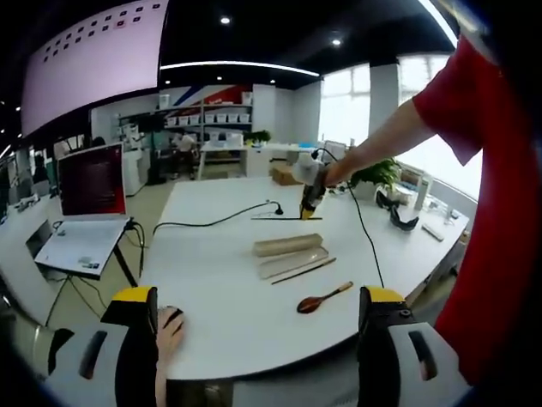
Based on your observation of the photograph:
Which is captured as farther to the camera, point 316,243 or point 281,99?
point 281,99

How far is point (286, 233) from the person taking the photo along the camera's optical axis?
0.68 meters

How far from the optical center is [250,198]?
3.160 feet

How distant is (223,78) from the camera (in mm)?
5095

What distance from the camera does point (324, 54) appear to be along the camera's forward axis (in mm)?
3120

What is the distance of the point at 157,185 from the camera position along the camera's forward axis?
3581mm

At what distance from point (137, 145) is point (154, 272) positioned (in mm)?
4964

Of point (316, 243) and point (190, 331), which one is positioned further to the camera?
point (316, 243)

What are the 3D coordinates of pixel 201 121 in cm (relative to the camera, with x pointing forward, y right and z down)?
(524.5, -225.1, -270.2)

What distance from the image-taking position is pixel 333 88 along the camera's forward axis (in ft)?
12.70

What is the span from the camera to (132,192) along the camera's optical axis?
297.5 cm

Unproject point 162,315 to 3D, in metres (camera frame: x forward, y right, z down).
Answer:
(0.264, -0.216, 0.223)

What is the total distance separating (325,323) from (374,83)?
373.8 centimetres

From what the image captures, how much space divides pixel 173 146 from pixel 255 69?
3602mm

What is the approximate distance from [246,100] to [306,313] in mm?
6459

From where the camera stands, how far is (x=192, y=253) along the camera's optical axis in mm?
526

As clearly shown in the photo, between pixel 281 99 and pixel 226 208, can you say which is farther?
pixel 281 99

